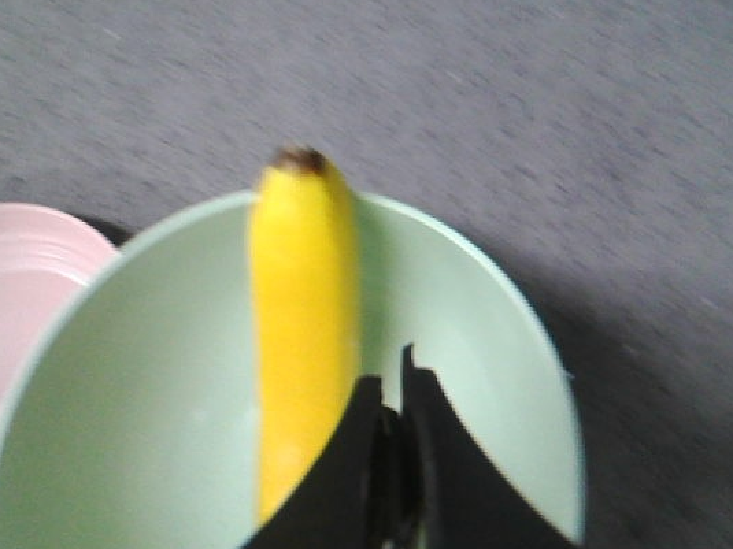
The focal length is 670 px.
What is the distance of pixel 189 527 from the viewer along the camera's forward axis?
0.29 meters

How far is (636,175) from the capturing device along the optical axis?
33.0cm

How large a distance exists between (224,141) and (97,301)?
0.15 metres

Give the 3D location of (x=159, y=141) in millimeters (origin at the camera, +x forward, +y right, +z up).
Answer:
(390, -119, 77)

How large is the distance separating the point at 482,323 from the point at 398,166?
12.6cm

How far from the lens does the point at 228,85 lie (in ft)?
1.29

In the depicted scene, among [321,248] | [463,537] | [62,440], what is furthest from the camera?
[62,440]

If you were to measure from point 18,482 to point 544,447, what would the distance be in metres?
0.18

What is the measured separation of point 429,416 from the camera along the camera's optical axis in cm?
9.6

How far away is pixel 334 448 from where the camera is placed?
0.294ft

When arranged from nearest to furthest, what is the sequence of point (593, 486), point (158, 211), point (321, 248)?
point (321, 248) < point (593, 486) < point (158, 211)

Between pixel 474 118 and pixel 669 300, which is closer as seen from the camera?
pixel 669 300

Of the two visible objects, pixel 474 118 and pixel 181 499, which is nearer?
pixel 181 499

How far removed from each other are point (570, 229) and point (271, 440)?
0.573ft

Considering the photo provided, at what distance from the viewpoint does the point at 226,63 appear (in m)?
0.40

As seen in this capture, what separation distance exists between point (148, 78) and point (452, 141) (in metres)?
0.19

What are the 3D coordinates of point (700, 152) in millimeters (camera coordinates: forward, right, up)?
(328, 164, 60)

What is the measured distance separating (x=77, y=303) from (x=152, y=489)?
8.9 cm

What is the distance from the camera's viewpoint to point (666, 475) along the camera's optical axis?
28.8 centimetres

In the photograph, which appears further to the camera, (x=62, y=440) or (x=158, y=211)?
(x=158, y=211)

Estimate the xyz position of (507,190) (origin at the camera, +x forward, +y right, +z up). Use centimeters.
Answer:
(34.0, 7.2, 4.3)

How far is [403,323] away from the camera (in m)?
0.30

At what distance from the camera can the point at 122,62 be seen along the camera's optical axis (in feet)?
1.36
